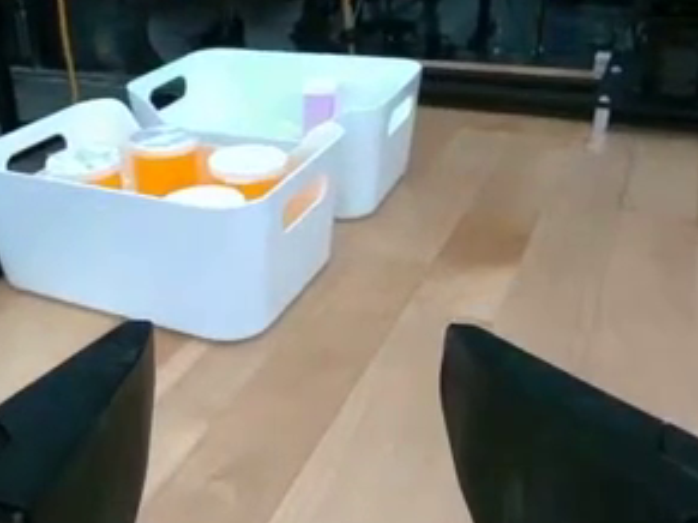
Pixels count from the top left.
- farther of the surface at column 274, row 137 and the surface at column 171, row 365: the surface at column 274, row 137
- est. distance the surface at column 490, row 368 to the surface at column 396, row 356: 31.0 centimeters
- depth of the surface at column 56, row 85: 363.7 centimeters
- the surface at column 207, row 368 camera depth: 38.7 centimeters
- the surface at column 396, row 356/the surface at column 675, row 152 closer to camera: the surface at column 396, row 356
